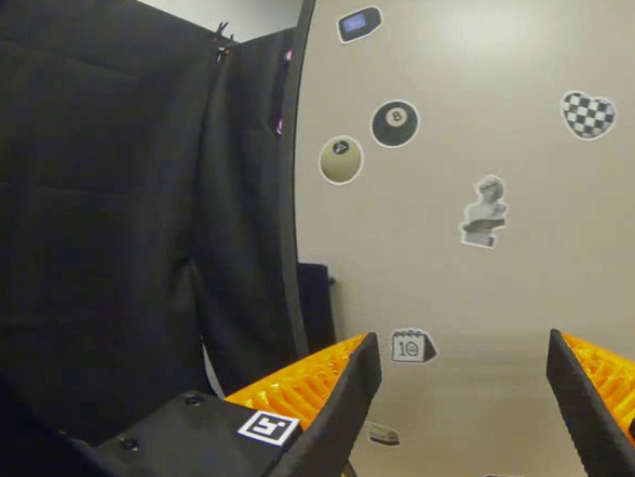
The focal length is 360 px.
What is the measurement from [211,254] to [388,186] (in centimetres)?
99.1

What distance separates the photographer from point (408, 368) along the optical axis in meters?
0.311

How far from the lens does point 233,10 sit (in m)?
1.456

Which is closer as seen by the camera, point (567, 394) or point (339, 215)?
point (567, 394)

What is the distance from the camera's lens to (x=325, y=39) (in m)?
0.333

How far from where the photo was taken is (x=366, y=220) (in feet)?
1.032

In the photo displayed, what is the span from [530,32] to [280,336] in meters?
1.122

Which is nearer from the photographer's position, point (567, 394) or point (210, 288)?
point (567, 394)

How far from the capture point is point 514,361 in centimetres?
25.6

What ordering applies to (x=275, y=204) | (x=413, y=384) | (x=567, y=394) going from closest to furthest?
(x=567, y=394) < (x=413, y=384) < (x=275, y=204)

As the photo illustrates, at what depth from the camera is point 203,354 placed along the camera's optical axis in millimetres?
1198

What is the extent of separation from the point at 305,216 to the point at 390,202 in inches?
3.66

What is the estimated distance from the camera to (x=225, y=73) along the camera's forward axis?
1204 mm

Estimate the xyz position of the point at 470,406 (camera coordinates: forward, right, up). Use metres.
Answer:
(0.284, 0.128, -0.194)

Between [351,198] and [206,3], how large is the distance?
1.683 m

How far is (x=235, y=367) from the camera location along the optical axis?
3.990ft

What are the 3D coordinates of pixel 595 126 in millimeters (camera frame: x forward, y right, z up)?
(197, 218, 103)

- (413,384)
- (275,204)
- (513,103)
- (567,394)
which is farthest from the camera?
(275,204)

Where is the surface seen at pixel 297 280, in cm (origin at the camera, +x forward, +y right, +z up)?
(32.0, -2.0, -4.3)

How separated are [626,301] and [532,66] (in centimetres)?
25.3

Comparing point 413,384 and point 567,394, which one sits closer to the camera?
point 567,394

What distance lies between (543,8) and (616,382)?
350mm

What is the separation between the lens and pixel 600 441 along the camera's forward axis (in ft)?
0.186
